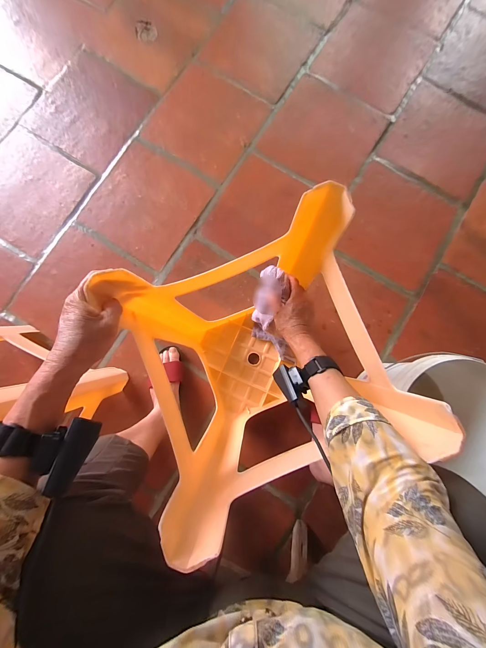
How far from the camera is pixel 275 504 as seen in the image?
0.683 meters

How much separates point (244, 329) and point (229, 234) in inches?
12.58

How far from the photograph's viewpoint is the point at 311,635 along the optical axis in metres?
0.197

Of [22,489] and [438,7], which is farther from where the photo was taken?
[438,7]

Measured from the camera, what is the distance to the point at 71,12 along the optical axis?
903 mm

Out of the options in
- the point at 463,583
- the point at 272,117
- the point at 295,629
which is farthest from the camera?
the point at 272,117

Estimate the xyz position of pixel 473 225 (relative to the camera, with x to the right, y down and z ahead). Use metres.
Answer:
(0.746, -0.318, 0.829)

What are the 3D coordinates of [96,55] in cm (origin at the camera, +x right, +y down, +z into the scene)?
(-50.4, -92.4, 88.1)

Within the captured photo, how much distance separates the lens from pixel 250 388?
0.734 metres

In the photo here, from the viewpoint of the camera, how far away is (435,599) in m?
0.178

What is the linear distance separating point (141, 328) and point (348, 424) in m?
0.330

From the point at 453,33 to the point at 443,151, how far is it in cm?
46.3

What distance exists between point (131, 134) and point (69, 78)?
0.316m

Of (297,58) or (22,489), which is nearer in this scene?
(22,489)

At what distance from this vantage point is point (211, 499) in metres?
0.364

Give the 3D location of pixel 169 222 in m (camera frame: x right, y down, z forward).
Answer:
(-0.227, -0.317, 0.796)

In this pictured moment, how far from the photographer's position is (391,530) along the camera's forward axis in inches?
8.99

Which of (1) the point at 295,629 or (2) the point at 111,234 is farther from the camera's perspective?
(2) the point at 111,234

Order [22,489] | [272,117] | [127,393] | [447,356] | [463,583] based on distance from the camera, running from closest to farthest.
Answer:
[463,583]
[22,489]
[447,356]
[127,393]
[272,117]

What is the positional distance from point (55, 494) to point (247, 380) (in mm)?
528

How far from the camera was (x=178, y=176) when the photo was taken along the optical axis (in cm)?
81.8

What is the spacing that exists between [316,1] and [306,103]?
0.396 metres

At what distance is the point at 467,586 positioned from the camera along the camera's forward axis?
0.177m
